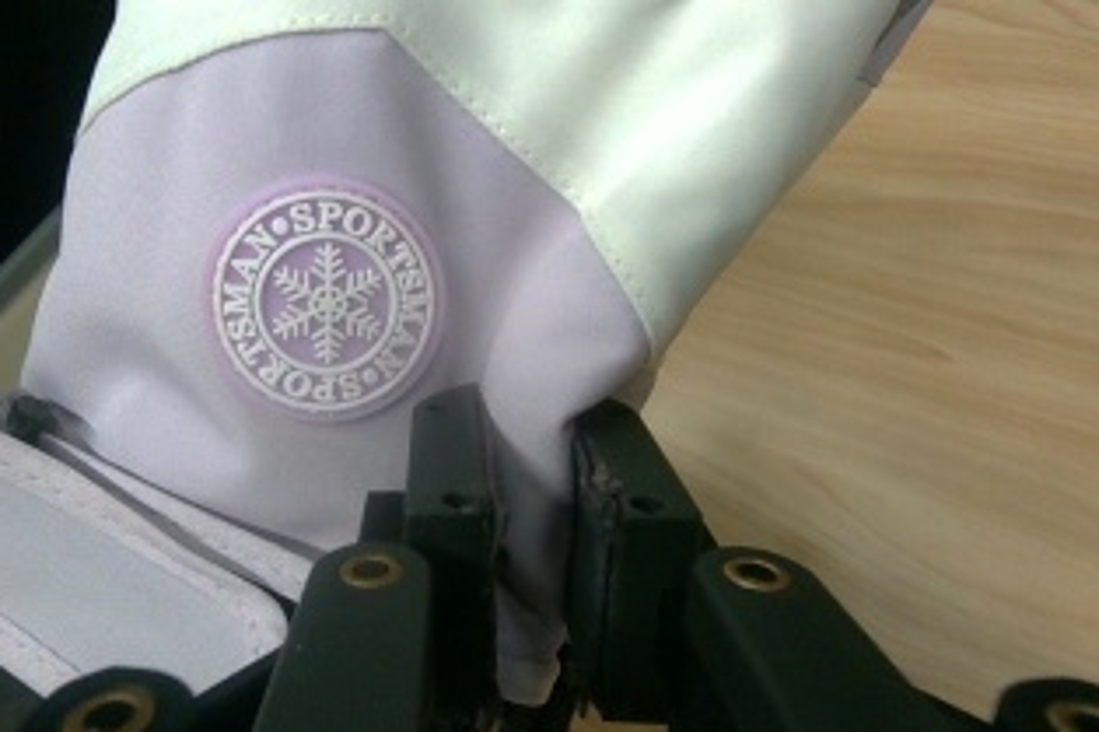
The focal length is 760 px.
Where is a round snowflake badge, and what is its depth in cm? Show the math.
Position in the image: (327, 302)
Opposite edges: (325, 190), (325, 411)
Span in the image = 411 − 190 = 221 px
Actual span ≈ 2.7 cm
Distance from the camera = focal length × actual span ÷ span in the image = 760 × 2.7 ÷ 221 = 9.3 cm
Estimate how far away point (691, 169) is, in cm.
8.3
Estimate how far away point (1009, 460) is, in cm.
23.0
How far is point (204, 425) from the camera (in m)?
0.099
